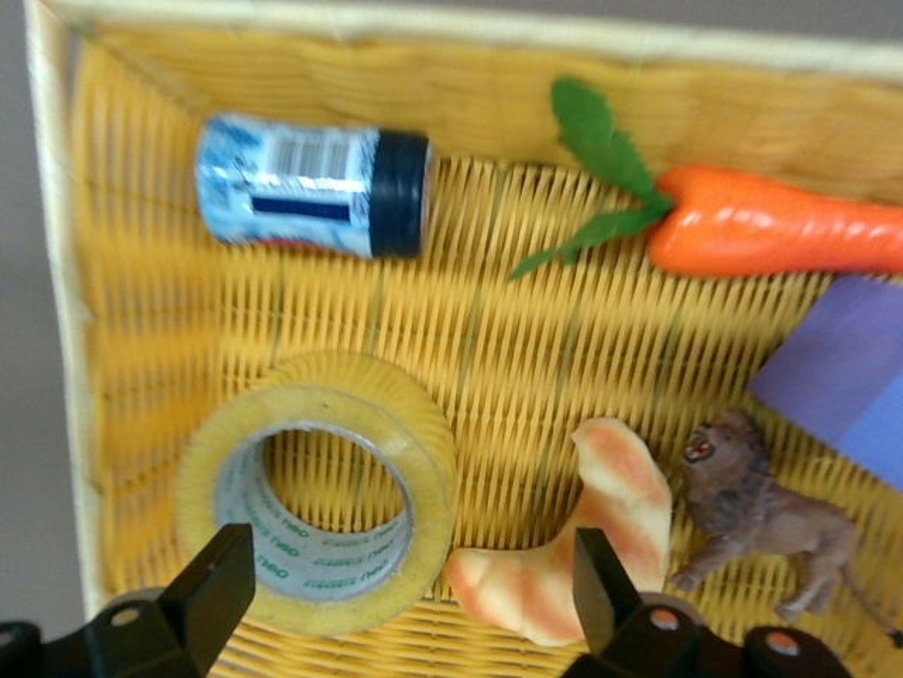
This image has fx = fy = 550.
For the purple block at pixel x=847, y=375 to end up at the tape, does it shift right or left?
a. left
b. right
a. left
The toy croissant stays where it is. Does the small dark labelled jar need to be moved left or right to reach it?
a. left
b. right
b. right
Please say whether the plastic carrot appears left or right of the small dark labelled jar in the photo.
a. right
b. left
a. right
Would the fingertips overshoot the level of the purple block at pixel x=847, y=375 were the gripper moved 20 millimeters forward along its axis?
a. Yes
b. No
b. No
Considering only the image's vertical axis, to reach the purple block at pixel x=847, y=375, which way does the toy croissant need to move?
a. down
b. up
b. up
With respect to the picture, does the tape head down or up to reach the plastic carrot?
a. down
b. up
b. up
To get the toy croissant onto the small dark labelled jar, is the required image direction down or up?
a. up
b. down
a. up
